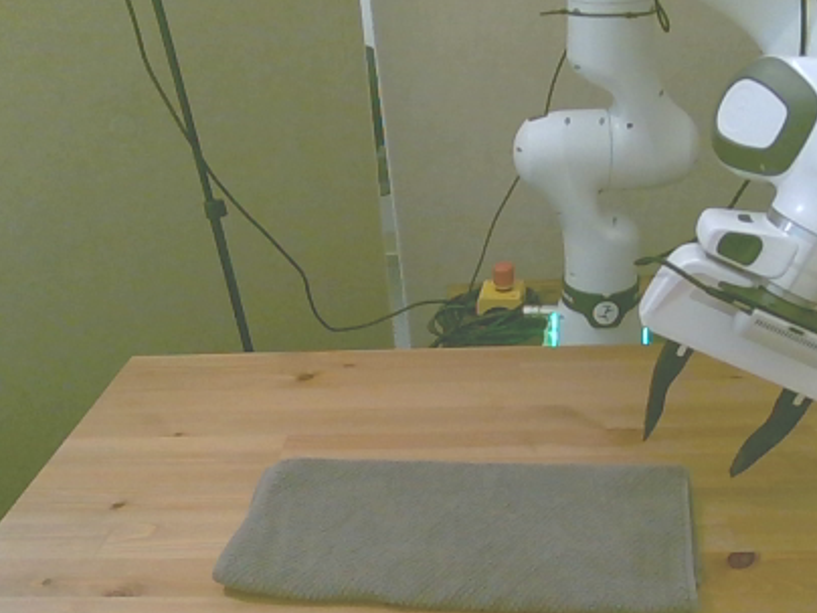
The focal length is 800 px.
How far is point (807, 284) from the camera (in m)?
0.593
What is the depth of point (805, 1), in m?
0.711
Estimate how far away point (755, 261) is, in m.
0.601
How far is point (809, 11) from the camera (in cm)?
71.1
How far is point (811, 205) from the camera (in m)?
0.580
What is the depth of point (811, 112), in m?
0.576
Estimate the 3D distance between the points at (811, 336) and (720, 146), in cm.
16.9
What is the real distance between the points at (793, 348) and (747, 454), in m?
0.105
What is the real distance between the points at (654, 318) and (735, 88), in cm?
19.0
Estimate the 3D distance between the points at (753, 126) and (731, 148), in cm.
2.4
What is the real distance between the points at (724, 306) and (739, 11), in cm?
30.4
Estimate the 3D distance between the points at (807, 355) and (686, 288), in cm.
11.3
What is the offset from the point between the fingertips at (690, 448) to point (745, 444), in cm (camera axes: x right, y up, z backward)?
4.6, 0.4, 1.0
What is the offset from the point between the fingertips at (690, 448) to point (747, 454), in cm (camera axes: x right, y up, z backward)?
4.4, -0.4, 1.9
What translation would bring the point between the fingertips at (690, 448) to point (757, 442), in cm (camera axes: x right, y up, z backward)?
5.1, 0.7, 2.6
